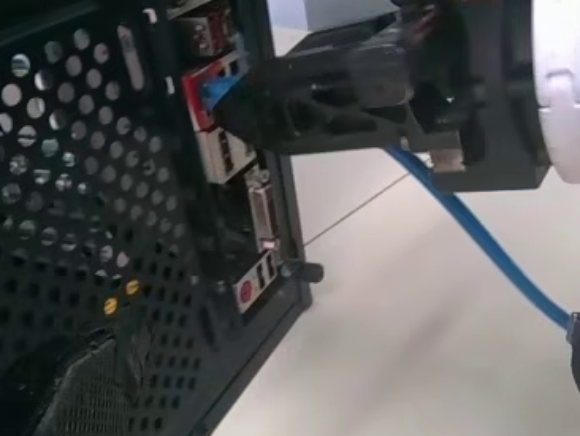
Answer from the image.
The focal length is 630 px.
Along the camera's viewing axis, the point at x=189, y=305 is 9.0 inches out.
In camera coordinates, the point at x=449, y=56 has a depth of 5.8 inches.
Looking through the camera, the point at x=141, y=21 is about 7.5 inches away.
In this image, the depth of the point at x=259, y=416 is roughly 10.0 inches.
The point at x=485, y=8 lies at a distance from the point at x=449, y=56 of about 0.5 inches.
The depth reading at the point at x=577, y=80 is 5.0 inches.
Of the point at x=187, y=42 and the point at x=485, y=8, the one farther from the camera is the point at x=187, y=42.
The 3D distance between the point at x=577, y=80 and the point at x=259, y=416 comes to 7.2 inches.
